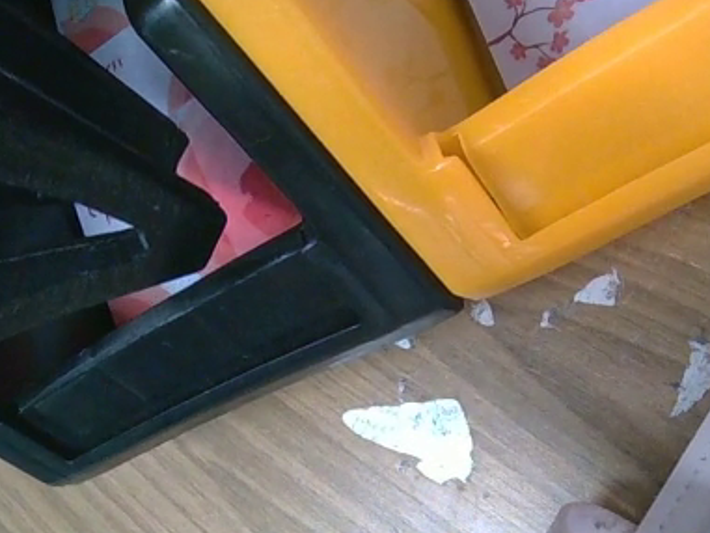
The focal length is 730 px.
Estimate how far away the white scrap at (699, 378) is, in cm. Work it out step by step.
Physical size ≈ 1.2 cm
Endpoints: (692, 406), (709, 343)
Size in the image = √((709 - 692)² + (406 - 343)²) = 65 px
Depth = focal length · physical size / size in the image = 730 · 1.2 / 65 = 13.5 cm
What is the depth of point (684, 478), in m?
0.13
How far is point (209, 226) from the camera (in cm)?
13.5
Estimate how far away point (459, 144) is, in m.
0.10
